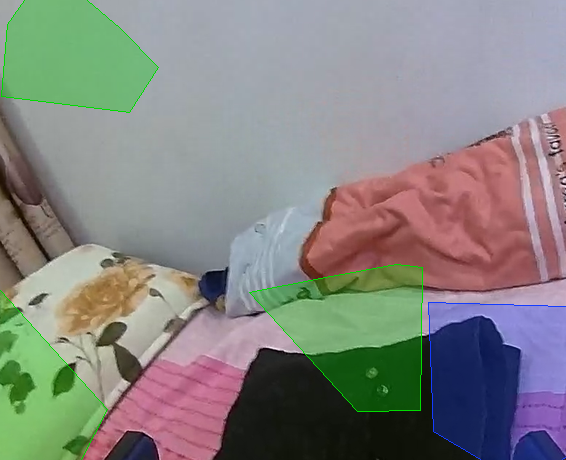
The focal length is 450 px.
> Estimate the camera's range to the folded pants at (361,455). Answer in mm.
roughly 284 mm
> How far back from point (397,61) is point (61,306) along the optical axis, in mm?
roughly 149 mm
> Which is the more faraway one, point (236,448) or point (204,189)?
point (204,189)
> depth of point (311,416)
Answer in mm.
roughly 342 mm
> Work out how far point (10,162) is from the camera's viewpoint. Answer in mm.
roughly 929 mm
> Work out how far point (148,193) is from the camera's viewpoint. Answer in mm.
roughly 881 mm
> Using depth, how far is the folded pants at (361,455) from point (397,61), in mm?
roughly 458 mm
